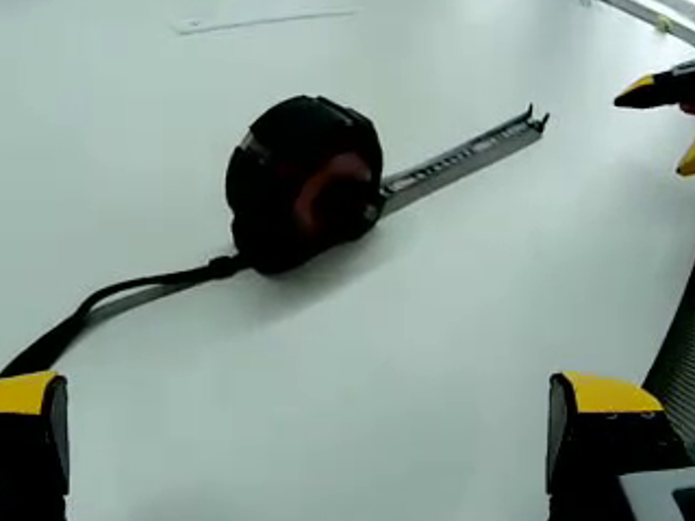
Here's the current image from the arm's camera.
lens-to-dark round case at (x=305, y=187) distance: 21.2 cm
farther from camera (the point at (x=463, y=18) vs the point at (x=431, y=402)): The point at (x=463, y=18)
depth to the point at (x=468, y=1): 88.8 cm
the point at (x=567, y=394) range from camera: 10.2 cm
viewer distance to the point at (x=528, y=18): 87.6 cm
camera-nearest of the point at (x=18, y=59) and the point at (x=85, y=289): The point at (x=85, y=289)
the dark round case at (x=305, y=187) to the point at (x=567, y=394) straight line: 14.9 cm
